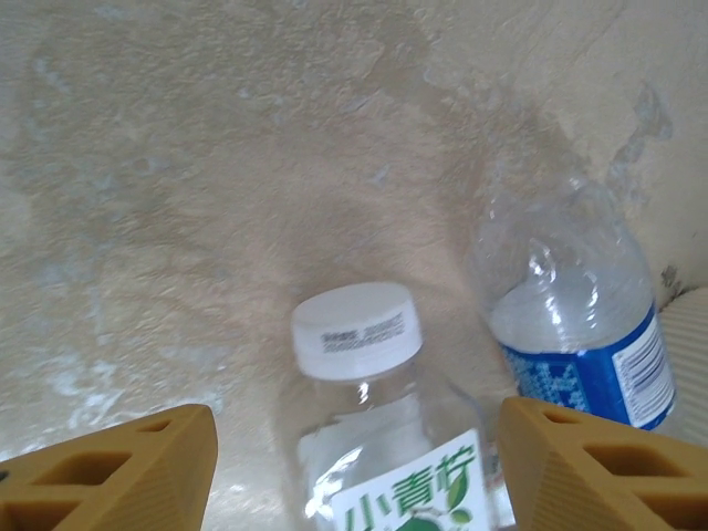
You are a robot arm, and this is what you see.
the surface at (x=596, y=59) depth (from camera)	194 millimetres
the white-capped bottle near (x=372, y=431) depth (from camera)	130 millimetres
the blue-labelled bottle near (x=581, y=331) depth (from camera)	138 millimetres
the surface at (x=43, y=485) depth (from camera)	63 millimetres
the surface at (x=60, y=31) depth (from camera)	120 millimetres
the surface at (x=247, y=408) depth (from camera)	154 millimetres
